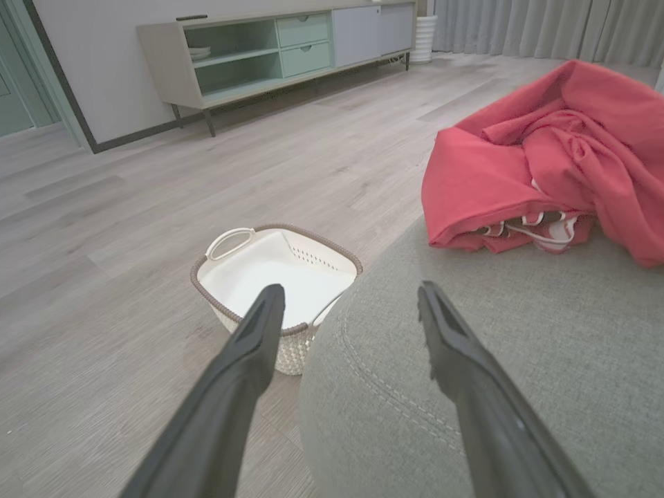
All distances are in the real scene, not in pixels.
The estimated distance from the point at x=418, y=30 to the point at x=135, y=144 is 8.1 ft.
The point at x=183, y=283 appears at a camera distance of 2.8 ft.
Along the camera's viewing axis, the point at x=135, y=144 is 6.0 ft out.
